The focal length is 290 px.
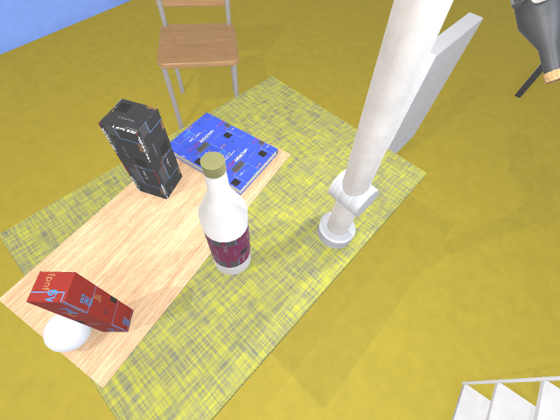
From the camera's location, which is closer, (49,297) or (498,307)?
(49,297)

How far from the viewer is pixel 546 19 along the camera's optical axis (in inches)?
20.16

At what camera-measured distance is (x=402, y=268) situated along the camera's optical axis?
59.05 inches

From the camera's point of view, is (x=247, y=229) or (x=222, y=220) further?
(x=247, y=229)

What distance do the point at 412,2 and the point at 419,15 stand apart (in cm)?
1.2

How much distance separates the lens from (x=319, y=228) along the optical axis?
2.052 feet

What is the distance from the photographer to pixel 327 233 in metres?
0.616

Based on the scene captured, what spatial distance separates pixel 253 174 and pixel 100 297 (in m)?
0.403

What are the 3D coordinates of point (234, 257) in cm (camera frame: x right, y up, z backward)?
(-8.2, -8.5, -52.3)

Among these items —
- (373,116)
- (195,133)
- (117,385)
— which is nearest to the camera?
(373,116)

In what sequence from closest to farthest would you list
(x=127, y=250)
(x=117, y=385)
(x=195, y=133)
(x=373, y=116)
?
1. (x=373, y=116)
2. (x=117, y=385)
3. (x=127, y=250)
4. (x=195, y=133)

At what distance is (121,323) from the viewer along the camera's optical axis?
49.7cm

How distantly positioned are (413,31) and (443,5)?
25 mm

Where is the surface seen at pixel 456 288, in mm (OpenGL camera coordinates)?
(880, -391, -1458)

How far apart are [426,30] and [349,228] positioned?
1.396 feet

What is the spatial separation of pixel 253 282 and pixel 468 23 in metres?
1.564

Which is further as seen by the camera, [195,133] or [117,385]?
[195,133]

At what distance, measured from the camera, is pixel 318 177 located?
74.1cm

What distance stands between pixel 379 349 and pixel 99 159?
185.0 cm

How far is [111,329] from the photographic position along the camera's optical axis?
50.1cm

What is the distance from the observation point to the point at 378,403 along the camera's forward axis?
1.180 metres

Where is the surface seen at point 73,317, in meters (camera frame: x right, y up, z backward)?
(-0.297, -0.155, -0.421)

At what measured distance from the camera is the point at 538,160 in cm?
196.9
